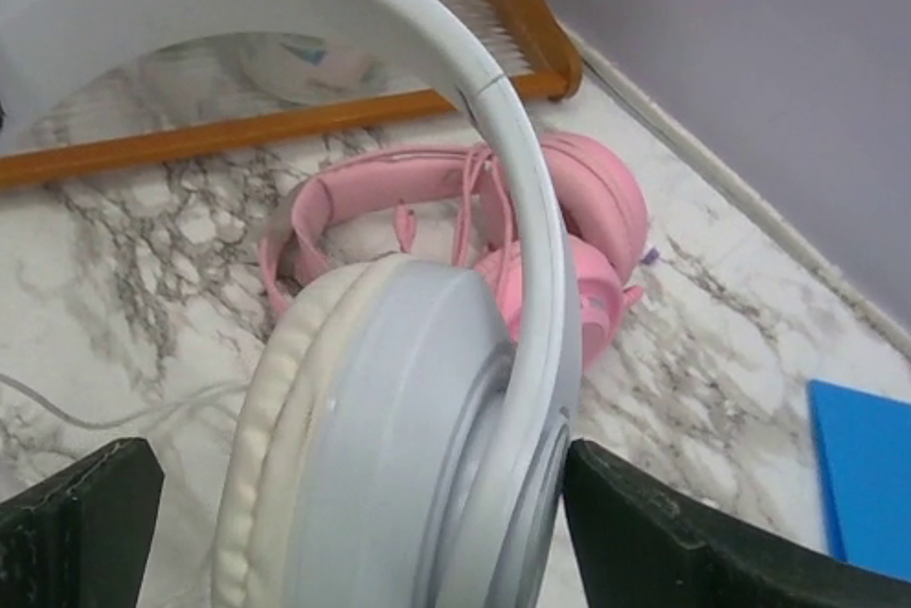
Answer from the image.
[request] Tell me the name of whichever is closer to the gripper's fingertips, the white headphones at x=388, y=507 or the pink headphones at x=596, y=190.
[reply] white headphones
[request] i need to know: does the pink headphones at x=596, y=190 go farther from the camera or closer to the camera when it's moved to the ear cup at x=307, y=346?
[reply] closer
[request] If the pink headphones at x=596, y=190 stays put, which way does the ear cup go to reach it, right or left?
[reply] right
